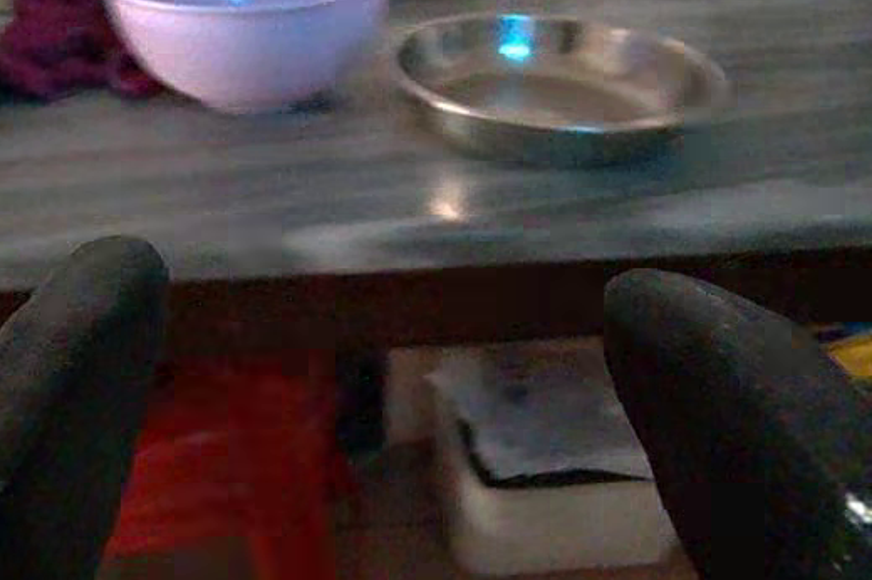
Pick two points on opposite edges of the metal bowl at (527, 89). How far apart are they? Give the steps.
Actual span ≈ 14.4 cm
Opposite edges: (401, 84), (721, 98)
Span in the image = √((721 - 401)² + (98 - 84)²) = 320 px
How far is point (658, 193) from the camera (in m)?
0.298
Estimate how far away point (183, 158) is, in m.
0.316
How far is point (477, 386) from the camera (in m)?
0.827
